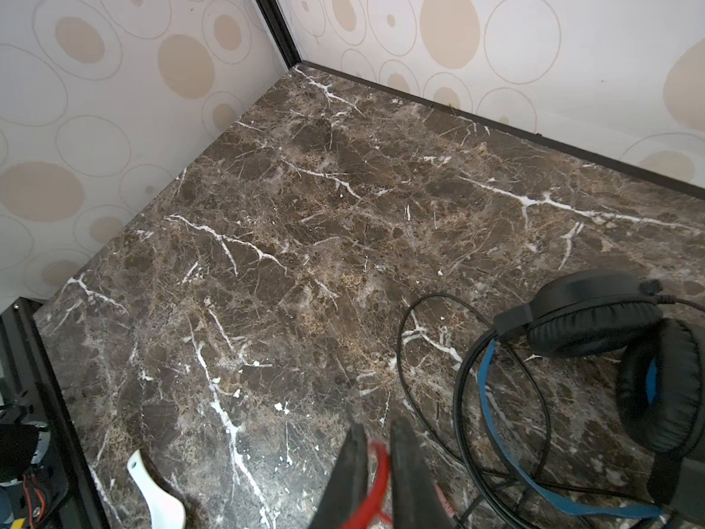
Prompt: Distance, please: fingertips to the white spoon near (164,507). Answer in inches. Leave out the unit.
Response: 15.6

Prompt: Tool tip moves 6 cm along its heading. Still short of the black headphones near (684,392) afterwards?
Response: yes

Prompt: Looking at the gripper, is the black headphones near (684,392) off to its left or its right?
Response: right

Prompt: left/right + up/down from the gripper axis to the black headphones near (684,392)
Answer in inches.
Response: 8.2 to the right, then 3.0 down

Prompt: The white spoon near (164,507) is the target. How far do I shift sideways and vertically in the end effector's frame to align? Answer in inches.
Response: 9.3 to the left, then 11.4 down

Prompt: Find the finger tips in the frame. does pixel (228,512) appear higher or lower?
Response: lower

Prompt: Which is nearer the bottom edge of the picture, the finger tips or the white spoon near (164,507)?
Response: the white spoon near (164,507)

